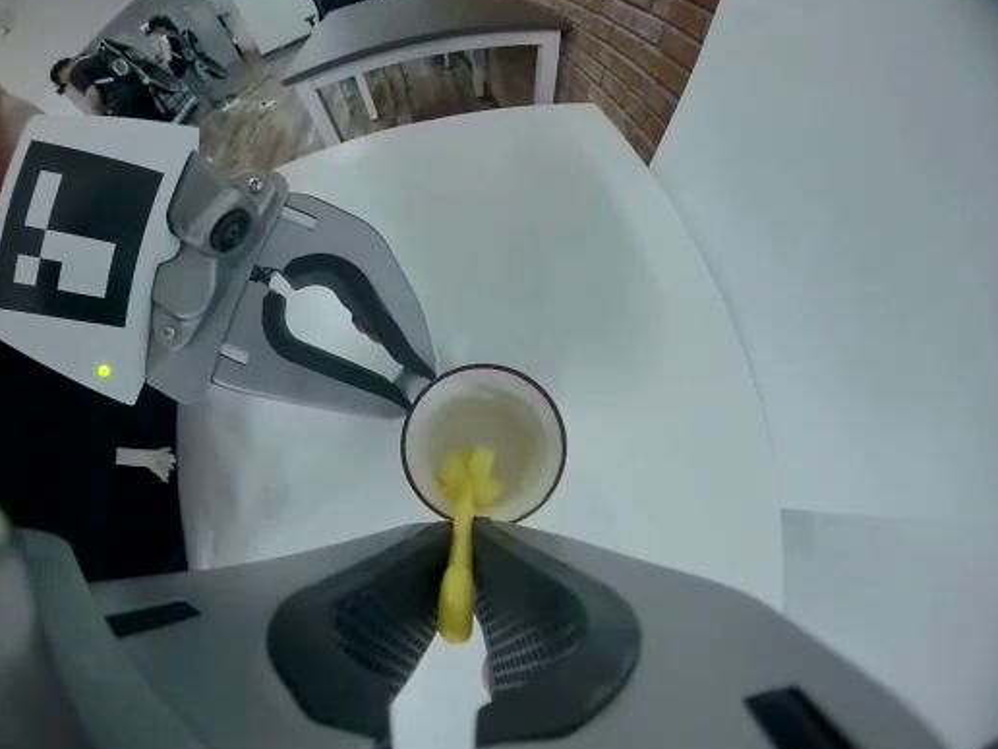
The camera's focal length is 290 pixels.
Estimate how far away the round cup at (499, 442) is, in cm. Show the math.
Actual size ~ 8.1 cm
Edge pixels: (403, 437), (565, 447)
Size in pixels = sqrt((565 - 403)**2 + (447 - 437)**2) = 162 px
Depth = focal length * actual size / size in pixels = 290 * 8.1 / 162 = 14.5 cm
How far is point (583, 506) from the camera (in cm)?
20.6
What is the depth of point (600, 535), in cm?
19.9
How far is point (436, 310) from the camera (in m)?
0.256
